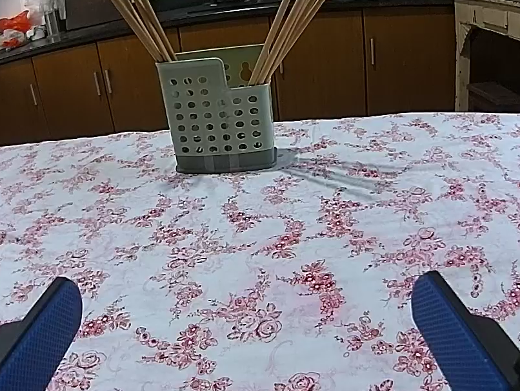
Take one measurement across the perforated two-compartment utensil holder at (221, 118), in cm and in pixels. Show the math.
Physical span ≈ 12.7 cm
Opposite edges: (167, 117), (271, 104)
Span in the image = √((271 - 167)² + (117 - 104)²) = 105 px
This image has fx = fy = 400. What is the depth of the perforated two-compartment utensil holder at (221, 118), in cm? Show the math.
Distance = focal length · physical span / span in the image = 400 · 12.7 / 105 = 48.4 cm
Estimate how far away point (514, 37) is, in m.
0.93
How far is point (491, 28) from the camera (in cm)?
107.4
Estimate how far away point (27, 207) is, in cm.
46.0
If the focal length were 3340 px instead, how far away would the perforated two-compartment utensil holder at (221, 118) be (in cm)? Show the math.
Distance = focal length · physical span / span in the image = 3340 · 12.7 / 105 = 404.0 cm
